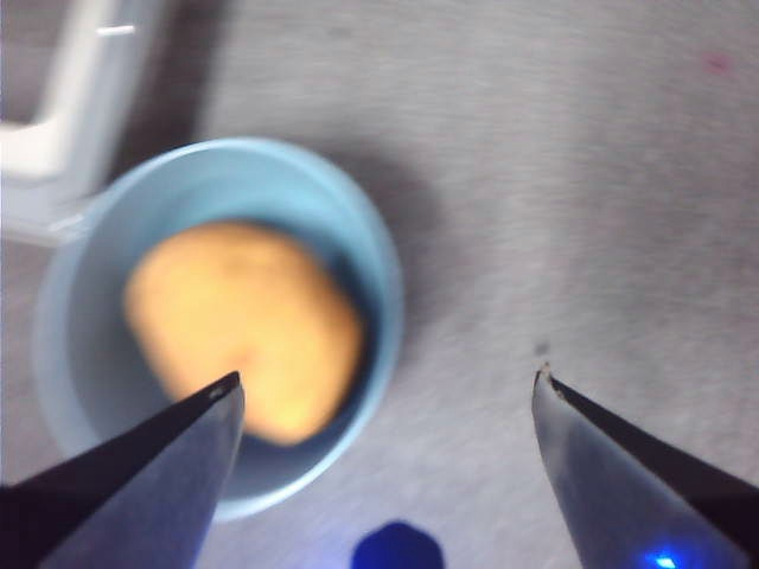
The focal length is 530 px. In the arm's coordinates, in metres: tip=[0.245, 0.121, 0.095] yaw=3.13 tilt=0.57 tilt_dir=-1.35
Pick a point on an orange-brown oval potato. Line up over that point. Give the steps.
Orange-brown oval potato: pixel (228, 296)
Where the gripper would land: (419, 384)
Offset right in the image ~ -0.060 m
Offset up in the image ~ 0.029 m
Image right, in the arm's axes = (cos(yaw), sin(yaw)) = (cos(3.13), sin(3.13)) = (-1.000, 0.012)
Image up, in the arm's axes = (-sin(yaw), cos(yaw)) = (-0.012, -1.000)
Move = offset right * image right + offset up * image up = -0.060 * (-1.000, 0.012) + 0.029 * (-0.012, -1.000) = (0.060, -0.030) m
Target = tip + move = (0.245, 0.121) + (0.060, -0.030) = (0.305, 0.091) m
Length of the move = sqrt(0.060**2 + (-0.030)**2) = 0.067 m
Lined up before moving (within 0.02 m)? 0.067 >= 0.02, so no
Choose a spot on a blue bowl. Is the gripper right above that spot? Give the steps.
Blue bowl: pixel (99, 388)
Where the gripper would land: (419, 384)
Offset right in the image ~ -0.113 m
Offset up in the image ~ -0.001 m
Image right, in the arm's axes = (cos(yaw), sin(yaw)) = (cos(3.13), sin(3.13)) = (-1.000, 0.012)
Image up, in the arm's axes = (-sin(yaw), cos(yaw)) = (-0.012, -1.000)
Move = offset right * image right + offset up * image up = -0.113 * (-1.000, 0.012) + (-0.001) * (-0.012, -1.000) = (0.113, 0.000) m
Target = tip + move = (0.245, 0.121) + (0.113, 0.000) = (0.358, 0.121) m
Length of the move = sqrt(0.113**2 + 0.000**2) = 0.113 m
Lined up (within 0.02 m)? 0.113 >= 0.02, so no
